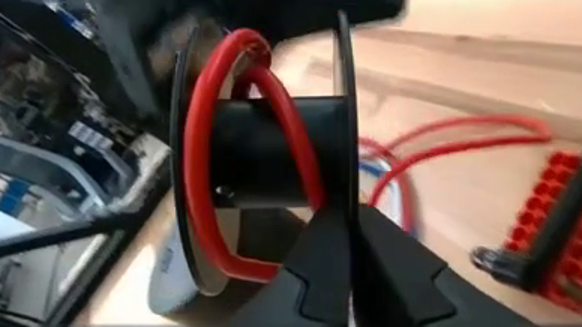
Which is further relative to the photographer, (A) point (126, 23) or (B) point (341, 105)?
(A) point (126, 23)

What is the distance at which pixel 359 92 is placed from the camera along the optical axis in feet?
1.405

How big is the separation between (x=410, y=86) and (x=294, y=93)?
7.44 inches

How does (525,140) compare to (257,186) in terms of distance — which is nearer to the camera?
(257,186)

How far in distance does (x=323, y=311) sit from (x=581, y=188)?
0.591ft

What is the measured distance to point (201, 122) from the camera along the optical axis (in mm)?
102

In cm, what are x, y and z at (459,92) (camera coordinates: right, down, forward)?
(11.4, -4.8, 32.3)

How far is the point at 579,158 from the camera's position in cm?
21.1

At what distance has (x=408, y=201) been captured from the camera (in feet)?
0.985

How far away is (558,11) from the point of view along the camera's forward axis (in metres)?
0.290

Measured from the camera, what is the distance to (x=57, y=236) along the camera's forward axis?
654 mm

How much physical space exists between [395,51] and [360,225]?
0.356m

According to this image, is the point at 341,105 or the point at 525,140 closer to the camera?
the point at 341,105

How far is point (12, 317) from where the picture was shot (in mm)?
694

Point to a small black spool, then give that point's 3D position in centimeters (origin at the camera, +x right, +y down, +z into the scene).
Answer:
[263,149], at (-0.6, -0.4, 11.5)

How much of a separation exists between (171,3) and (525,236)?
0.179m

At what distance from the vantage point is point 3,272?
15.257 feet

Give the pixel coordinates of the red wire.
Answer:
(221,66)

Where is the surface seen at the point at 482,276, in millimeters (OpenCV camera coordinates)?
(93, 55, 236)
